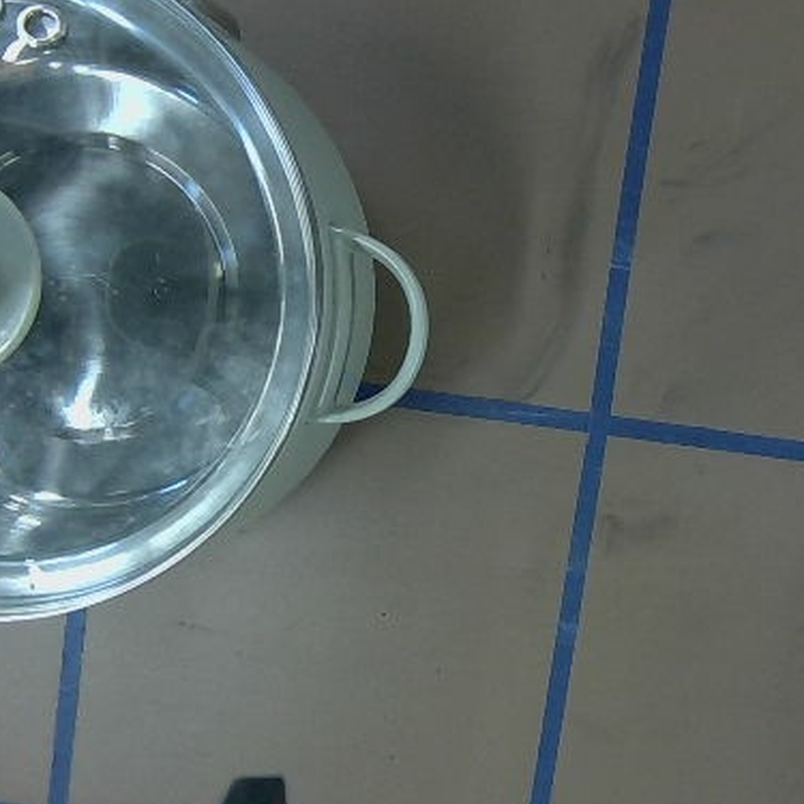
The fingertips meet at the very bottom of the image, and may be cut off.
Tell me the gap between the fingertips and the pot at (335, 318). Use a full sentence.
Measured from the fingertips, the pot at (335, 318) is 0.233 metres away.
